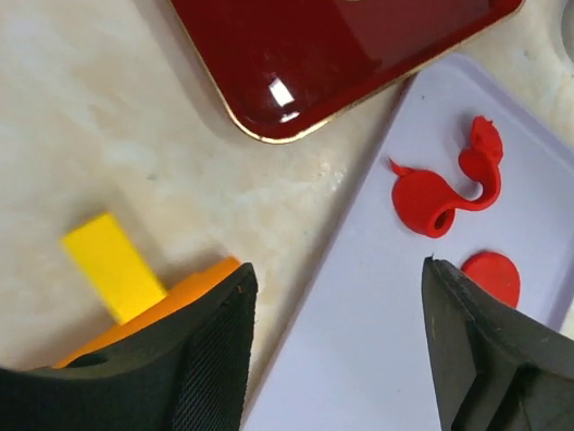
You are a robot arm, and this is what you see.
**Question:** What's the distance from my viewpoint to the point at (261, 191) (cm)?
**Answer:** About 28 cm.

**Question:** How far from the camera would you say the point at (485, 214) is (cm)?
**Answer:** 34 cm, roughly.

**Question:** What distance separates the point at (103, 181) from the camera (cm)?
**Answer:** Somewhere near 25 cm.

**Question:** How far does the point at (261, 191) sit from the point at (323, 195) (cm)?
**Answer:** That's roughly 4 cm.

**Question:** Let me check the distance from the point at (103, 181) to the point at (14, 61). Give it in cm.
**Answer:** About 7 cm apart.

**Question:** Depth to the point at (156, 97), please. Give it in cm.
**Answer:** Depth: 26 cm.

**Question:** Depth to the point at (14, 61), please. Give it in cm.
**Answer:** I'd estimate 24 cm.

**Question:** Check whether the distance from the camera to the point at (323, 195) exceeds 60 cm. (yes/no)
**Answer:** No

